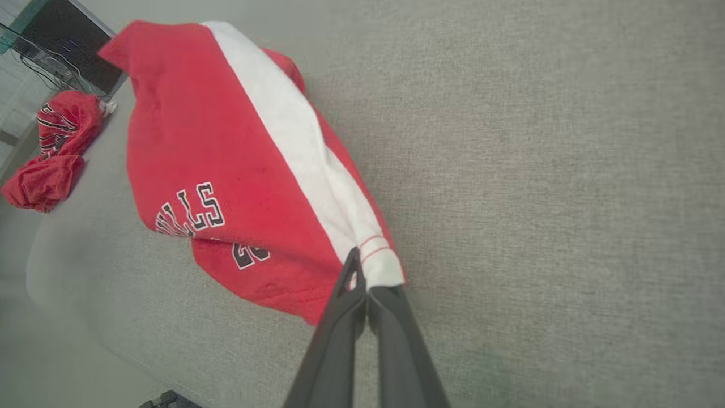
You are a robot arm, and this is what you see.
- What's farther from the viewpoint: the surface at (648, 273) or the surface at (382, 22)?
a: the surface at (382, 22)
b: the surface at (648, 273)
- a: the surface at (382, 22)
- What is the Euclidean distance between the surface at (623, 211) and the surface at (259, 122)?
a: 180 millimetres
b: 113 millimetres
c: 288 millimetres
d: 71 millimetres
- a: 180 millimetres
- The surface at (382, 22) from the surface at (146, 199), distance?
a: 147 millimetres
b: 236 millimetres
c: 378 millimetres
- b: 236 millimetres
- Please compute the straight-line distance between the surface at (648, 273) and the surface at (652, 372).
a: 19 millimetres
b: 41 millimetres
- b: 41 millimetres
